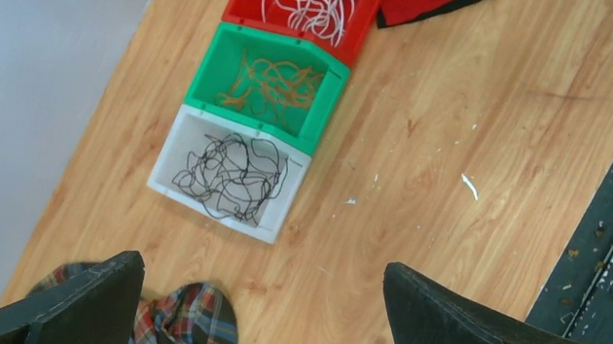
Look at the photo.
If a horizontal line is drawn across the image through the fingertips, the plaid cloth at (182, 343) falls below it.
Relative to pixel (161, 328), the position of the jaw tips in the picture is higher.
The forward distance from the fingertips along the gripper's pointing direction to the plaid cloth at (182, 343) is 5.5 inches.
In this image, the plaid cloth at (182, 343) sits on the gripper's left.
